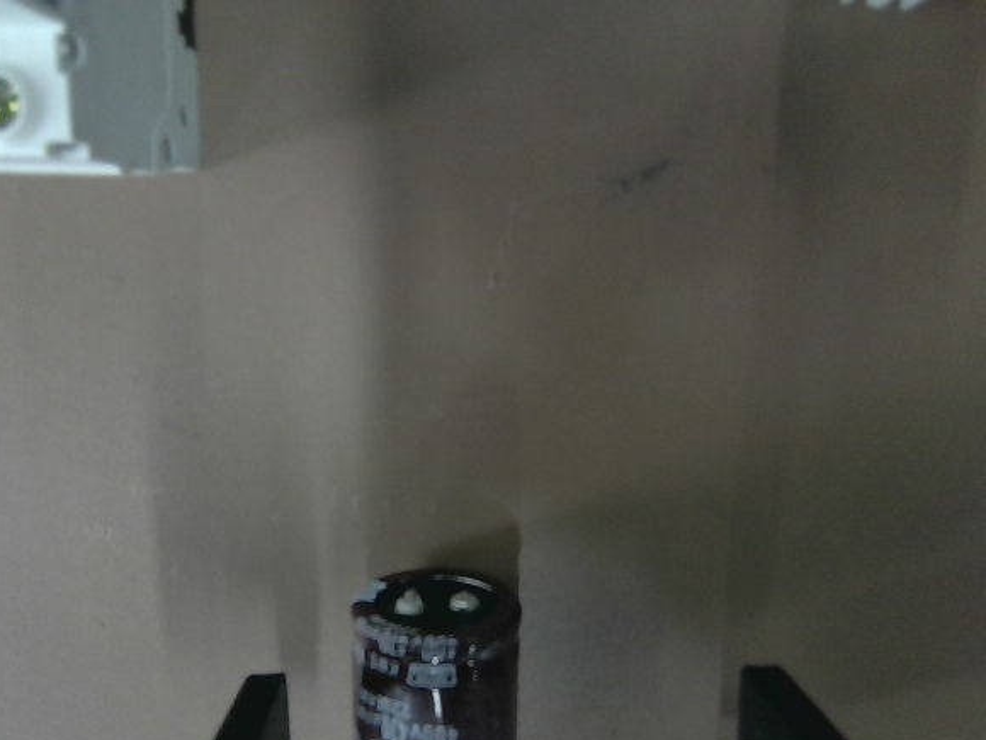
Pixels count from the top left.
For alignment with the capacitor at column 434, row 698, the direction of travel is left.
